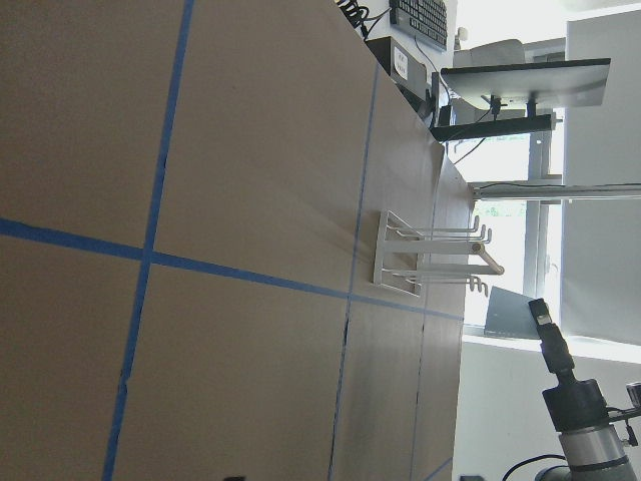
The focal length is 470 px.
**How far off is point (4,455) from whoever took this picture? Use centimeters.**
29.7 centimeters.

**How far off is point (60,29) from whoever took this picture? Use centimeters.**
32.1 centimeters.

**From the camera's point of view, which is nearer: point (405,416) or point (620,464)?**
Point (620,464).

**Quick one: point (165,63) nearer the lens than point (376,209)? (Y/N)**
Y.

